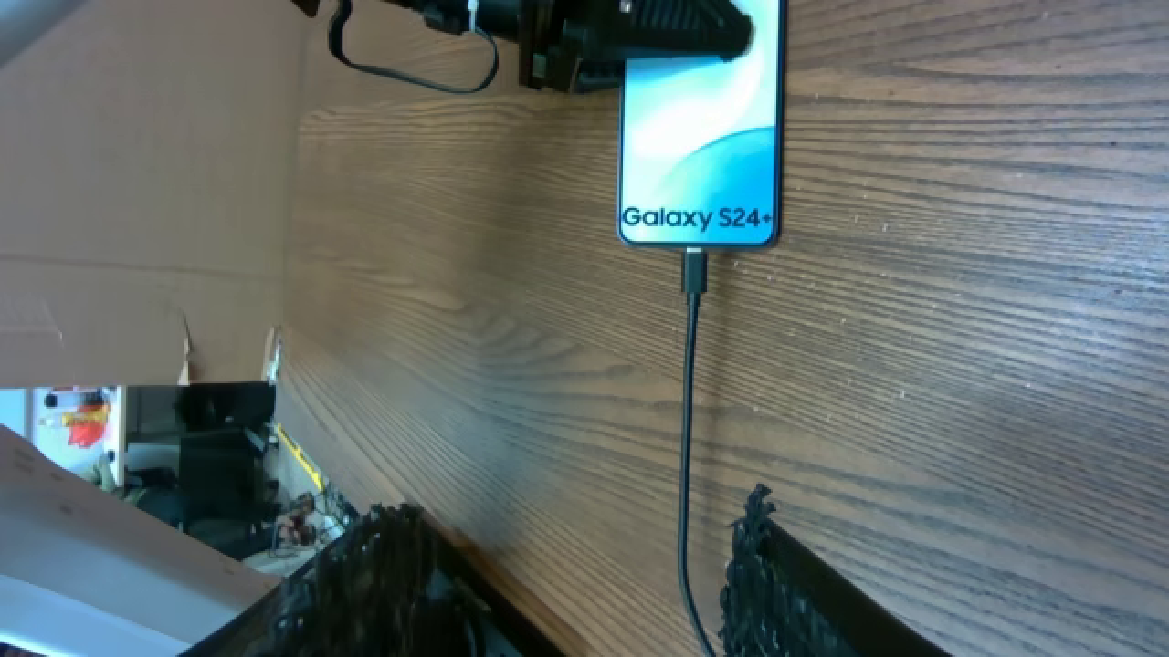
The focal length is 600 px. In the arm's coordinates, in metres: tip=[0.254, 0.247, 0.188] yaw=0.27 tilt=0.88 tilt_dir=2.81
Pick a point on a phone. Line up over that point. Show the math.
Phone: at (700, 103)
Where the gripper would land: (936, 422)
Offset right in the picture ≈ -0.097 m
Offset up in the picture ≈ 0.151 m
Picture right, in the arm's axes = (cos(yaw), sin(yaw)) = (cos(0.27), sin(0.27)) = (0.964, 0.267)
Picture up, in the arm's axes = (-sin(yaw), cos(yaw)) = (-0.267, 0.964)
Move = offset right · picture right + offset up · picture up = -0.097 · (0.964, 0.267) + 0.151 · (-0.267, 0.964) = (-0.134, 0.120) m
New position = tip + move = (0.254, 0.247) + (-0.134, 0.120) = (0.120, 0.367) m
Length of the move = √((-0.134)² + 0.120²) = 0.180 m
Lined up before the move (within 0.02 m)? 0.180 ≥ 0.02, so no
